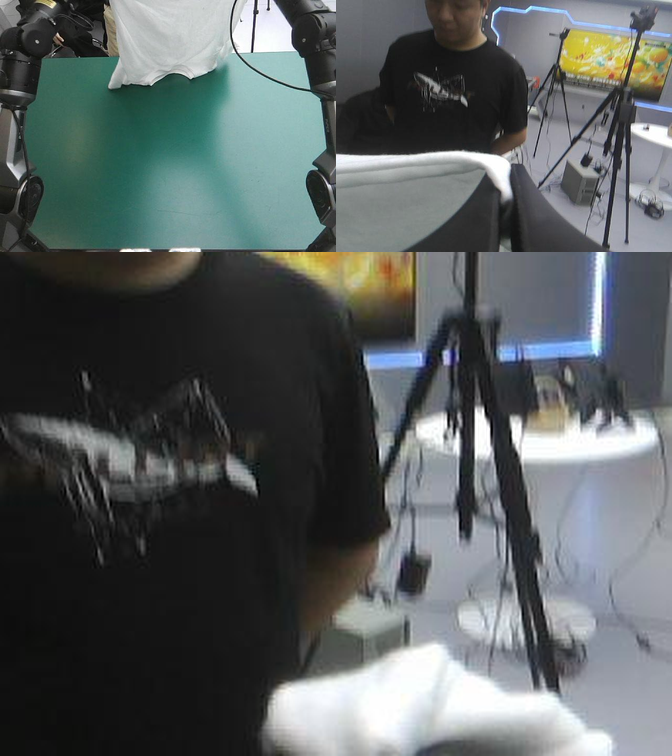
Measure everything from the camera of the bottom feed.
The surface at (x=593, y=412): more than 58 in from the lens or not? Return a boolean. True
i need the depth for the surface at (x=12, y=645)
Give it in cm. 61.0 cm.
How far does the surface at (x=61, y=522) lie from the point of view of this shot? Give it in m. 0.589 m.
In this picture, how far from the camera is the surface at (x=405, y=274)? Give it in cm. 474.4 cm.
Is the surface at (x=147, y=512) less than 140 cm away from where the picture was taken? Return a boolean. True
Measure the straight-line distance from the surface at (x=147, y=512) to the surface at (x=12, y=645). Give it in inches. 4.6 in.
